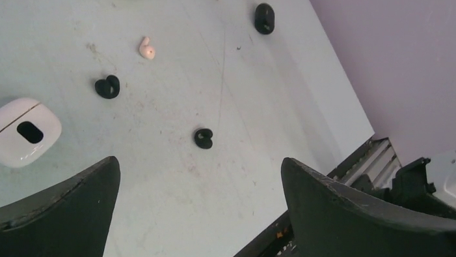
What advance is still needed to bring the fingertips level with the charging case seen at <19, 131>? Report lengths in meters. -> About 0.05 m along the axis.
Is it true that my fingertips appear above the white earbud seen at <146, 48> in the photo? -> No.
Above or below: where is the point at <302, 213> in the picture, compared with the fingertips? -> The point at <302, 213> appears below the fingertips in the picture.
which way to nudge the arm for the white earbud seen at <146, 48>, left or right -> Confirmed: left.
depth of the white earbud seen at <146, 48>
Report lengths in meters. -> About 0.32 m.
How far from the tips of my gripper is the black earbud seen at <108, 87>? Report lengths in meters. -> approx 0.17 m
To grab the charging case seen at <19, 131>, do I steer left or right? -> That's left.
